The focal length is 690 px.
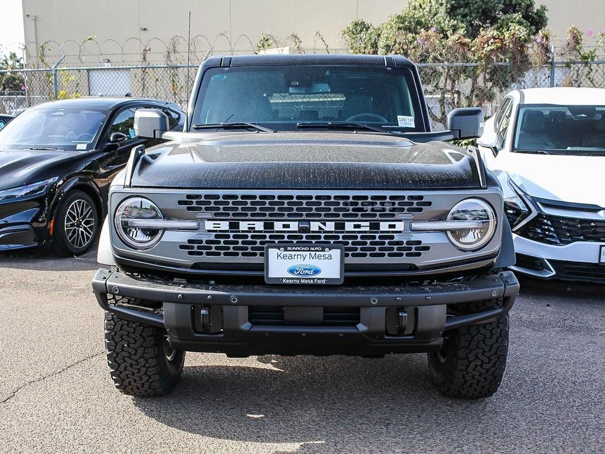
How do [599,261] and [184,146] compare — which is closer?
[184,146]

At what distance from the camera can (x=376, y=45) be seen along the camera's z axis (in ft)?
57.7

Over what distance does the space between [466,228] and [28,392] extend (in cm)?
251

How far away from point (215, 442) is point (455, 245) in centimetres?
143

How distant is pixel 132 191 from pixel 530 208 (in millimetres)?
3850

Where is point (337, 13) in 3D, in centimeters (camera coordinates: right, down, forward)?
(139, -844, 2734)

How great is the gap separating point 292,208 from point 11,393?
1.98 meters

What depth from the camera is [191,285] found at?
10.0ft

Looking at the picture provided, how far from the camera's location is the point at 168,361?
3.67 m

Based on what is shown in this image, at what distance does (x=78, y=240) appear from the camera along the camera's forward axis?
7.46 m

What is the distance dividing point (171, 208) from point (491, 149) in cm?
499

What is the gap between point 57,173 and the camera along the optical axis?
23.6 feet

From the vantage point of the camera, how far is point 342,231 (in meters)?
3.04

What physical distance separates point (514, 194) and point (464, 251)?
317 cm

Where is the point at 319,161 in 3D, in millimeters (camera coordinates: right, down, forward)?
(79, -307, 3240)

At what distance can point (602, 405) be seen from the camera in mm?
3680

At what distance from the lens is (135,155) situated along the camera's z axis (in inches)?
132

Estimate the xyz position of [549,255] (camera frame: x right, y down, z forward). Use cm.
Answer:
(206, 24, 575)

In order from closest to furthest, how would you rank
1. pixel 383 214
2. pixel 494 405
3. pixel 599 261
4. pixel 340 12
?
pixel 383 214
pixel 494 405
pixel 599 261
pixel 340 12

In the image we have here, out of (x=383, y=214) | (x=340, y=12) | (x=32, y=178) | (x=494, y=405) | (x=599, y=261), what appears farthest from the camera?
(x=340, y=12)

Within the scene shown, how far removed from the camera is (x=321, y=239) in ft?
9.98

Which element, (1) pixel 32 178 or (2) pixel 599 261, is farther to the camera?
(1) pixel 32 178

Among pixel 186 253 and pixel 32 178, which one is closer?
pixel 186 253
